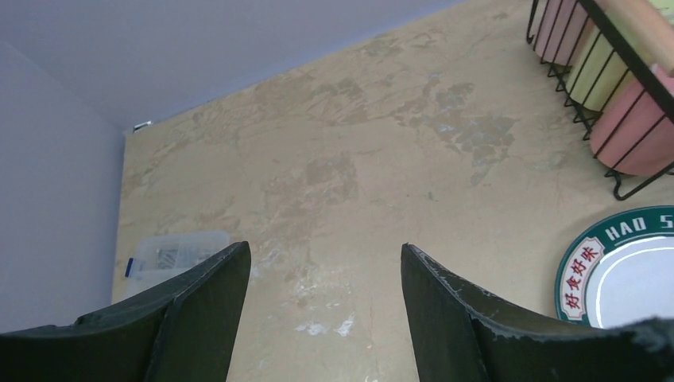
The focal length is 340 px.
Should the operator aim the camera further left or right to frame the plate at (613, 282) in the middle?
Right.
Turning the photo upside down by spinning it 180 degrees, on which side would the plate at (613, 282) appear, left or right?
Left.
